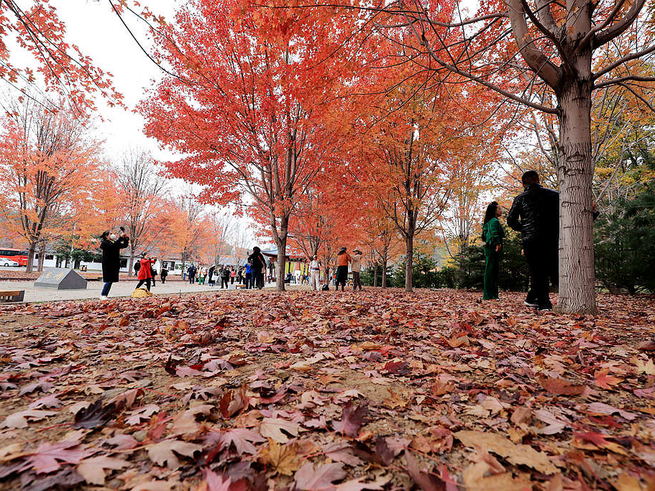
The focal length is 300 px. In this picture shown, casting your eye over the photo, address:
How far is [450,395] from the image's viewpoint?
1694mm

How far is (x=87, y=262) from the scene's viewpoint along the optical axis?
38.5 meters

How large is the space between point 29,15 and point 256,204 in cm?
706

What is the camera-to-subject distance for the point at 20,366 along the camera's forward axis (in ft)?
6.79

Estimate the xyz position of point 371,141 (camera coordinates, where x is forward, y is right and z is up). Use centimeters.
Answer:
(886, 125, 302)

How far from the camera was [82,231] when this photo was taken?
18.0 meters

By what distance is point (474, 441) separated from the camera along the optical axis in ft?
3.99

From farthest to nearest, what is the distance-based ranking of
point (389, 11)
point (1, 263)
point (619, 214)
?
point (1, 263) → point (619, 214) → point (389, 11)

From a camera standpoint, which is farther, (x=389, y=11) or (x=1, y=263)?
(x=1, y=263)

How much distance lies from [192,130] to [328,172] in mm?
4114

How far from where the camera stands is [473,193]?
12126mm

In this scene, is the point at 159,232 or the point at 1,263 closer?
the point at 159,232

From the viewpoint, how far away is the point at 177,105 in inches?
325

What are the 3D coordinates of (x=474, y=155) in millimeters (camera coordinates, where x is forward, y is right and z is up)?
(9660, 4572, 2816)

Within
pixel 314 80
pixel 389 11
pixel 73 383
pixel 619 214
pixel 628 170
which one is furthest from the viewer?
pixel 628 170

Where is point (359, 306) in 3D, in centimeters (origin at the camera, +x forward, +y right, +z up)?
(535, 56, -107)

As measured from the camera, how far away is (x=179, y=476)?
992 millimetres

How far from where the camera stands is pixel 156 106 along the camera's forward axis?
27.8 ft

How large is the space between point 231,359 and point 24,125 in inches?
853

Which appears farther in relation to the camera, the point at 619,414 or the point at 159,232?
the point at 159,232

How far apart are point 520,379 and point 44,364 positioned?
128 inches

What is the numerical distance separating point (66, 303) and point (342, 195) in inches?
315

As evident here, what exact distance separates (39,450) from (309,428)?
39.6 inches
